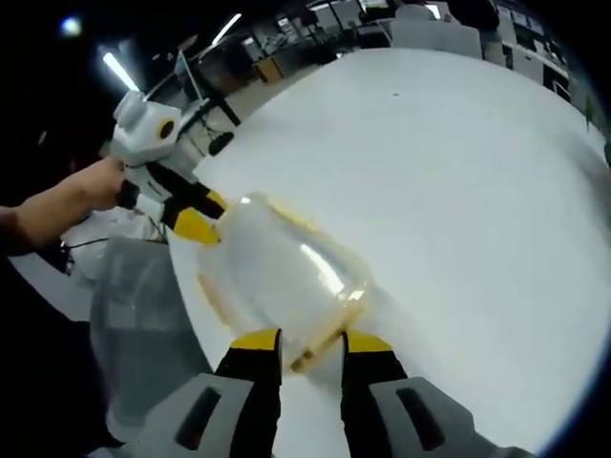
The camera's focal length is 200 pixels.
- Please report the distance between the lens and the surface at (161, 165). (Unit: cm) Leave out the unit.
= 19.0
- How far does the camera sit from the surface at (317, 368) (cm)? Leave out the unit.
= 17.2
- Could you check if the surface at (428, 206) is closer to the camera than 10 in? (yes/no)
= yes
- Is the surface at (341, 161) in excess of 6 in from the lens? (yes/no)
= yes
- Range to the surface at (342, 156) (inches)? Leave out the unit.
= 11.8
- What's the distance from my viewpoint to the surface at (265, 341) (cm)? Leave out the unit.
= 8.7
